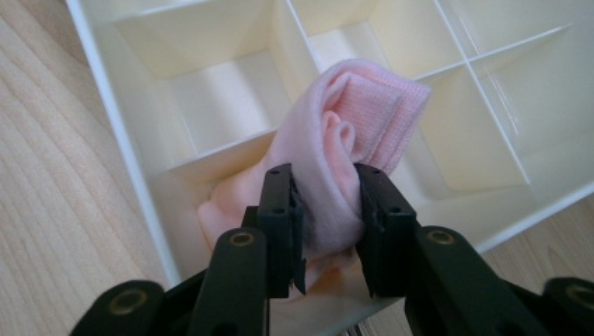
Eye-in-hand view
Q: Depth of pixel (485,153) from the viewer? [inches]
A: 5.6 in
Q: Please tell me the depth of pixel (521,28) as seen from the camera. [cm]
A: 16.3 cm
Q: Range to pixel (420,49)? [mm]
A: 155 mm
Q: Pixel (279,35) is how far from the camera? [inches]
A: 5.7 in
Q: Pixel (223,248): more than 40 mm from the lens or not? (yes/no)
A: Yes
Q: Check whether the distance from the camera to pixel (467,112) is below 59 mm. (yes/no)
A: No
